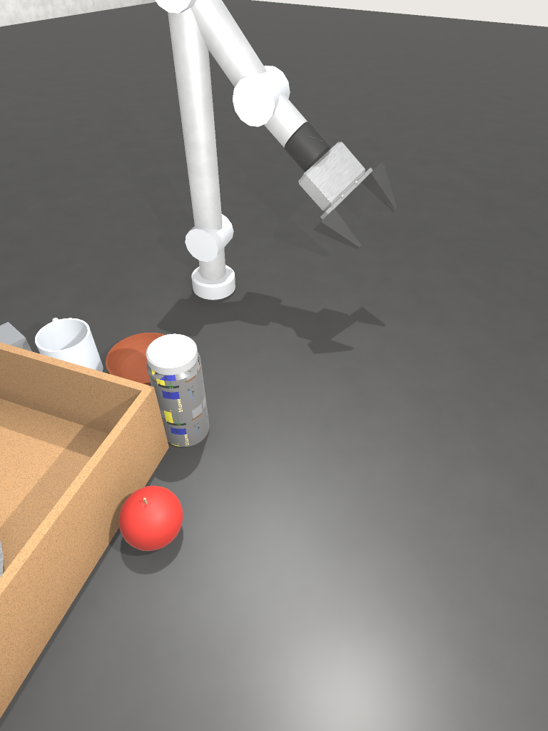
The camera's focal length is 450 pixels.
Comparing the mug at <67, 338> and the jar at <178, 388>, the more distant object is the mug.
The spot at pixel <177, 29> has a depth from the camera of 56 cm.
The spot at pixel <102, 452> sits 45 cm from the camera.
